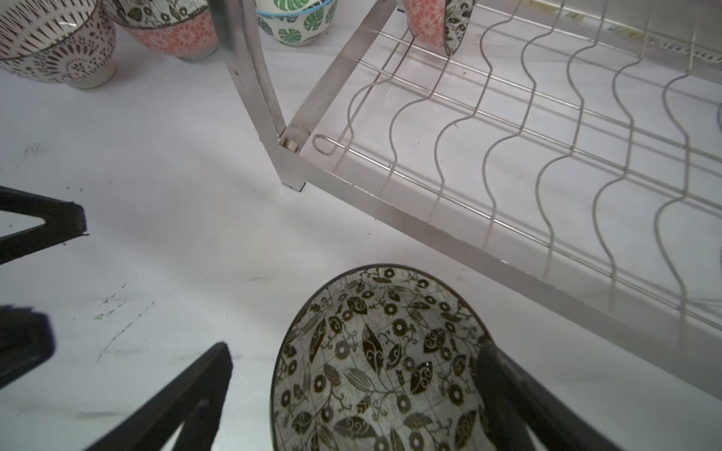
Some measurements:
Would a person facing the camera need to reach to their right to get the bowl at (81, 33)?
=> yes
If I flick the dish rack at (535, 151) sideways toward whichever left-or-right border of the image is farthest, does it go left or right?
=> left
